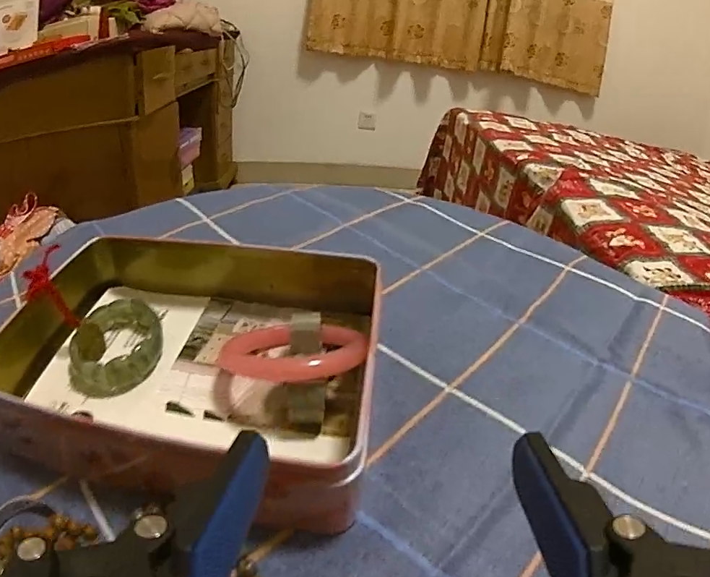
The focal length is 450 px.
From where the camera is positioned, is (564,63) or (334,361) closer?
(334,361)

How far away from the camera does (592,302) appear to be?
1.016 ft

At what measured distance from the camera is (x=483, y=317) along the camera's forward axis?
29.7 cm

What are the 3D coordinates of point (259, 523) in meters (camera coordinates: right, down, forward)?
(-0.040, 0.094, 0.158)

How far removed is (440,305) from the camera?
306 millimetres

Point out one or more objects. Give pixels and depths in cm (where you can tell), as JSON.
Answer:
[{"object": "tin", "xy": [167, 454], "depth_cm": 14.2}, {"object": "green bracelet", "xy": [116, 343]}]

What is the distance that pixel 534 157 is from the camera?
2.544 feet

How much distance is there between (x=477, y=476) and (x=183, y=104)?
1.82 m

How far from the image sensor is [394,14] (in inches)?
70.06

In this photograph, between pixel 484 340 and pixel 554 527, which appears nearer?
pixel 554 527

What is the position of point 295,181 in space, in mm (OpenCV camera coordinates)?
(-312, -561, 2262)

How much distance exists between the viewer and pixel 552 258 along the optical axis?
0.37 m

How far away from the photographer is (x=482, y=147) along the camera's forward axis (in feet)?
3.13

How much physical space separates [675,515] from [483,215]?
0.34 metres

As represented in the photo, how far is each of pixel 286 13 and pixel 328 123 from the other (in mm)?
615

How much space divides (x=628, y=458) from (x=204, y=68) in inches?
69.01

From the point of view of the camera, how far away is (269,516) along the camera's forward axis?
0.15 metres

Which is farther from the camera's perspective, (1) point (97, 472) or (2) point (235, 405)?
(2) point (235, 405)
